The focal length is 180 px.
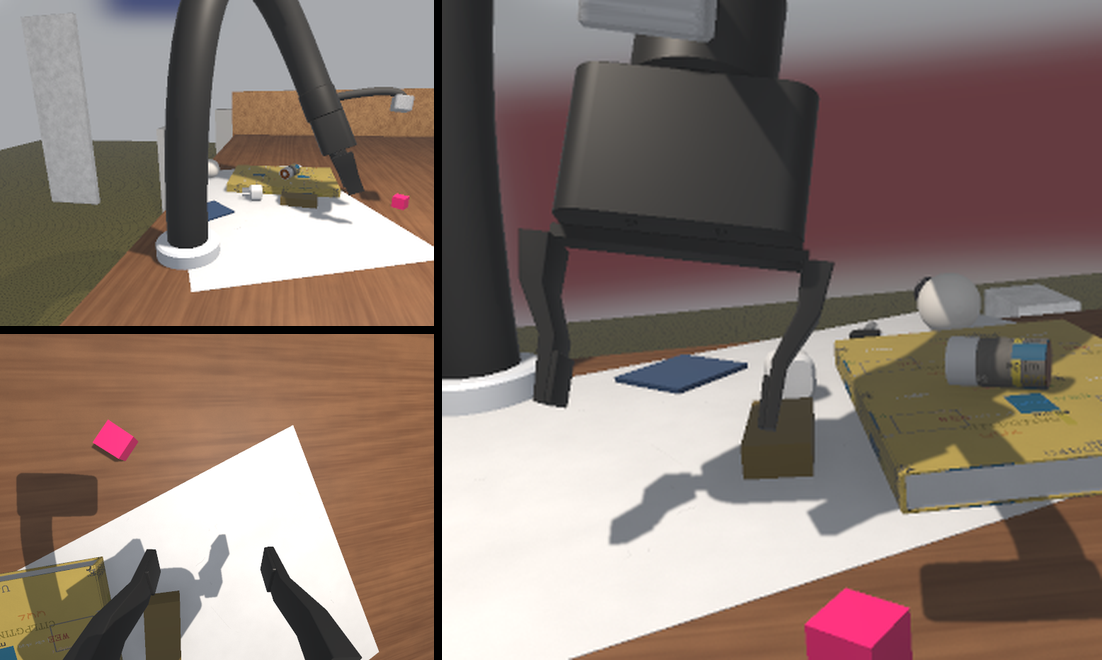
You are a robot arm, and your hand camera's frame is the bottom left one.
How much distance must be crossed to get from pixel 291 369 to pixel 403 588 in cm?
33.1

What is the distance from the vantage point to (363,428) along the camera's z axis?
0.22 m

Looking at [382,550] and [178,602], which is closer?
[178,602]

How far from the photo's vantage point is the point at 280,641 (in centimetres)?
22.2

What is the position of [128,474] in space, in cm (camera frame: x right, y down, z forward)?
(-8.1, -2.1, 16.2)

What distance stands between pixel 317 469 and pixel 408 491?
5.77 inches

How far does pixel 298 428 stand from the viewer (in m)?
0.20

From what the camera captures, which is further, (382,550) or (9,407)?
(382,550)

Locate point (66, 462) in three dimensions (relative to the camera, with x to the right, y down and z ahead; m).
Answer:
(-0.128, -0.029, 0.150)

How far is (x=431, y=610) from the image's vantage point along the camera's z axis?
28.2cm

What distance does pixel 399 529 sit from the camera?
9.74 inches

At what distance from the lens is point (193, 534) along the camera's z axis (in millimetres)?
182

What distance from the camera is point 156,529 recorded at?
0.17 m

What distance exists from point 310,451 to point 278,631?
217 mm

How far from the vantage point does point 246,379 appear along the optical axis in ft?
0.58

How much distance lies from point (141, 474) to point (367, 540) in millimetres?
283

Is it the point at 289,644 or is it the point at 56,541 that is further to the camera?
the point at 289,644

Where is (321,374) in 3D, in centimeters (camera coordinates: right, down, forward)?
(11.0, -13.0, 19.6)

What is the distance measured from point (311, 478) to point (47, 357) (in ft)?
0.86

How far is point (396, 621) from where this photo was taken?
26.6 cm

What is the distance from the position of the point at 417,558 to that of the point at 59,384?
465mm
